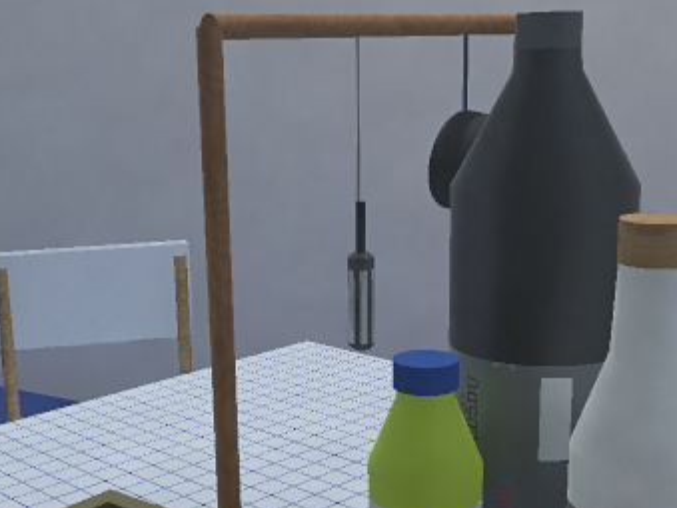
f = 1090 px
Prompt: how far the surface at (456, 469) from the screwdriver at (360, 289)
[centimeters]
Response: About 19.7 cm.

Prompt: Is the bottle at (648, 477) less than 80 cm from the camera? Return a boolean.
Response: True

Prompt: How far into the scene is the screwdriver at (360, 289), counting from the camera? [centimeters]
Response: About 66.0 cm.

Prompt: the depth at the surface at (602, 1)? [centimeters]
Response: About 284.7 cm.

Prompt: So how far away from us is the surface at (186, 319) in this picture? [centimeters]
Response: About 236.0 cm.

